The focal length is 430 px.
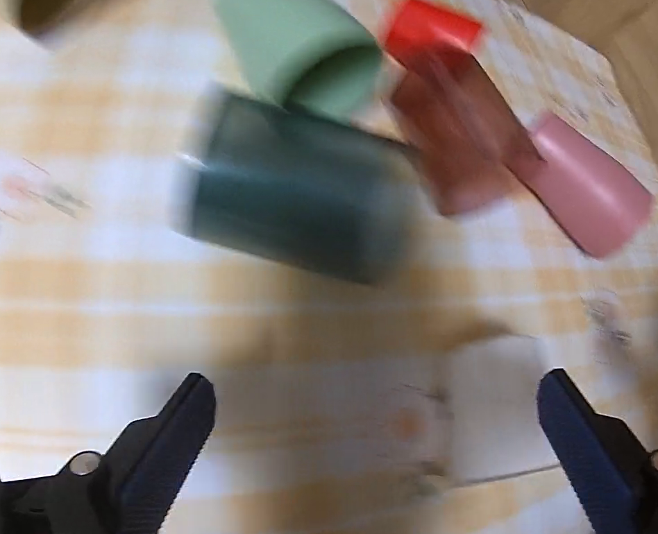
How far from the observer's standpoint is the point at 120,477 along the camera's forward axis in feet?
0.223

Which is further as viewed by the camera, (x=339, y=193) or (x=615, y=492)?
(x=339, y=193)

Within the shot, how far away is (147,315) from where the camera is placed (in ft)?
0.560

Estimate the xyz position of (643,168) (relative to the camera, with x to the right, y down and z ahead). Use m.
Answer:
(0.395, -0.125, 0.422)

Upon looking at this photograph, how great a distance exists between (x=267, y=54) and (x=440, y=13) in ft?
0.477

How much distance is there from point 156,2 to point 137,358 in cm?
23.1

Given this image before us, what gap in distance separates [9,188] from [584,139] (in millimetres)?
356

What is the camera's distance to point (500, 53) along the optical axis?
37.0cm

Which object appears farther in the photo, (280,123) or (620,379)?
(620,379)

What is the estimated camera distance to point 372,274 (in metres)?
0.180

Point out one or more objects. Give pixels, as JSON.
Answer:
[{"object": "white cup", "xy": [498, 407]}]

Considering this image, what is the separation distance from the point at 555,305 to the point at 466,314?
8.3 cm

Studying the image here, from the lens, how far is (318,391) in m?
0.186

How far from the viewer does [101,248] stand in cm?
17.3

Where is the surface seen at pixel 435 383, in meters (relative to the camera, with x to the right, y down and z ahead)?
(0.053, 0.060, 0.208)

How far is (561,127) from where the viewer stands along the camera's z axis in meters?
0.254

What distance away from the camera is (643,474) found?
57 mm
